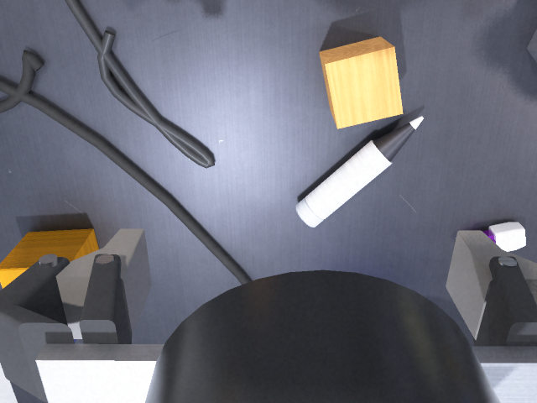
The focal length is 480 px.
fingertip move to the cube near 362,81 (L/R, U/D, F/B) = Right 3.6 cm / up 2.9 cm / forward 11.2 cm
the marker L-R distance from jaws = Right 3.9 cm
measured fingertip distance to the plug = 20.5 cm
jaw alignment to the spot at 287,1 = Left 0.0 cm / up 6.3 cm
